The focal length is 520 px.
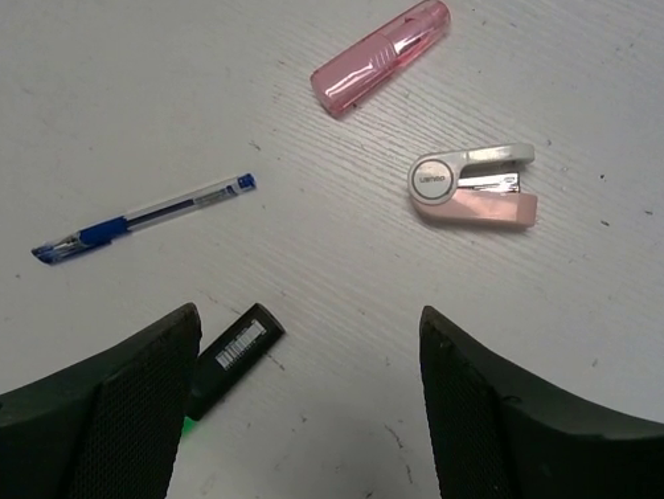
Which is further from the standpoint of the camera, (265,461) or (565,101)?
(265,461)

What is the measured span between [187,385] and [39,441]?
72 millimetres

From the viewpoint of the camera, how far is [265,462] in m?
0.299

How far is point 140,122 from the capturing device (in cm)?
32.2

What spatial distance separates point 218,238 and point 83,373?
0.719ft

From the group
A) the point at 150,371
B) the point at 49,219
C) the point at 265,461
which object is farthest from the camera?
the point at 49,219

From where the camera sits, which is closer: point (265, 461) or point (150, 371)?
point (150, 371)

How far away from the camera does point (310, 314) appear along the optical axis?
0.298 m

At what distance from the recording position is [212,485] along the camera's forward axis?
30.4 centimetres

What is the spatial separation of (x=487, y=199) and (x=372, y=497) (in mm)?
176

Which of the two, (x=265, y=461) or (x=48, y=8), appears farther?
(x=48, y=8)

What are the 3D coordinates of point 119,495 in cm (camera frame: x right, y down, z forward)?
(-3.9, 4.5, 9.3)

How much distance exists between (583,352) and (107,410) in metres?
0.253

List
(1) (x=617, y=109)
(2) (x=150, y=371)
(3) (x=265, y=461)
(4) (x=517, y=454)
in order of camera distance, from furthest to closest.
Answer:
(3) (x=265, y=461)
(1) (x=617, y=109)
(2) (x=150, y=371)
(4) (x=517, y=454)

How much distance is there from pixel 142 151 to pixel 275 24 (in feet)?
0.368

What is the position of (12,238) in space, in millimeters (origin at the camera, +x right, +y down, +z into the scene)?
(-208, -7, 334)

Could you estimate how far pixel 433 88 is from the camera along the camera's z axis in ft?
0.958

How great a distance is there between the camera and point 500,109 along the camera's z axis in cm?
28.5

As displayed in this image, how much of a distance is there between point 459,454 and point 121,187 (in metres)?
0.281

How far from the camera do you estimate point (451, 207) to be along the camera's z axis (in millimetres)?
265

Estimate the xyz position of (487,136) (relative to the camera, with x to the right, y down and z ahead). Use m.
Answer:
(0.085, -0.062, 0.286)

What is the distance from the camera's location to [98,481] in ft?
0.277

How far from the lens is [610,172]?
0.274 metres
